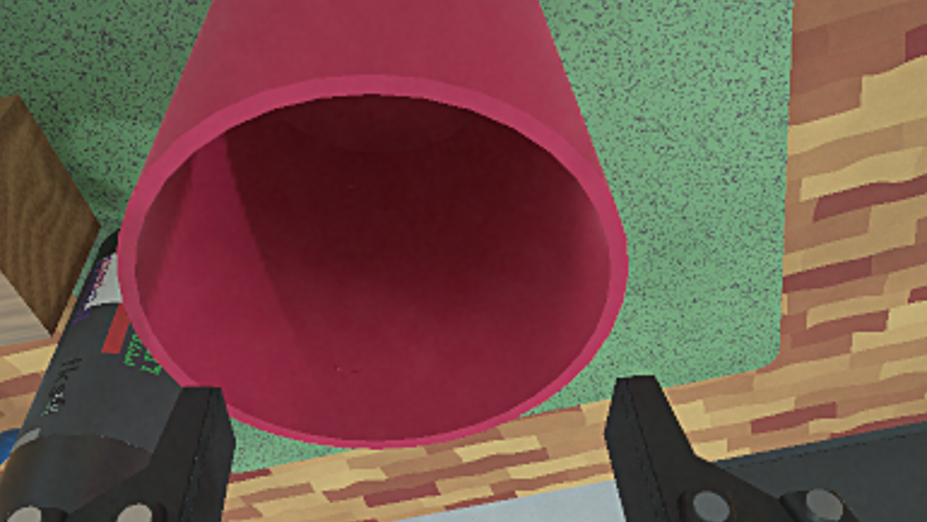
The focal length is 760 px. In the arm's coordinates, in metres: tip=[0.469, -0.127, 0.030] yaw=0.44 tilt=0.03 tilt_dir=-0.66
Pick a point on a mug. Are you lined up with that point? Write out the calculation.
Mug: pixel (374, 200)
Going straight down, the gripper lands at: (403, 65)
Offset right in the picture ≈ -0.010 m
Offset up in the picture ≈ -0.030 m
Picture right, in the arm's axes = (cos(yaw), sin(yaw)) = (cos(0.44), sin(0.44)) = (0.905, 0.426)
Picture up, in the arm's axes = (-sin(yaw), cos(yaw)) = (-0.426, 0.905)
Move = offset right · picture right + offset up · picture up = -0.010 · (0.905, 0.426) + (-0.030) · (-0.426, 0.905) = (0.004, -0.031) m
Target = tip + move = (0.469, -0.127) + (0.004, -0.031) = (0.473, -0.158) m
Length of the move = √(0.004² + (-0.031)²) = 0.031 m
Lined up (within 0.02 m)? 0.031 ≥ 0.02, so no
